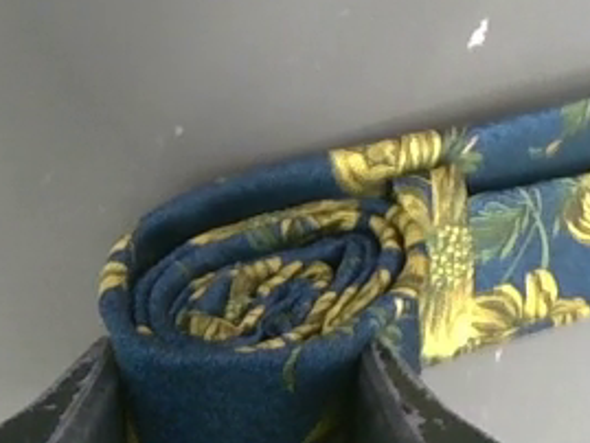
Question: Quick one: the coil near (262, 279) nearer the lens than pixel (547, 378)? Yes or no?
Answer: Yes

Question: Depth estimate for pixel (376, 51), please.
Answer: 177 millimetres

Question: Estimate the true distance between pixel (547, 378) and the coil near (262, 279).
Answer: 104 millimetres

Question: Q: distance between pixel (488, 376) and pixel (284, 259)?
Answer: 83 millimetres

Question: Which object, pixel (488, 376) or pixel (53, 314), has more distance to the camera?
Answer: Pixel (488, 376)

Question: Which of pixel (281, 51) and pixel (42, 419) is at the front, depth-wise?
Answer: Pixel (42, 419)

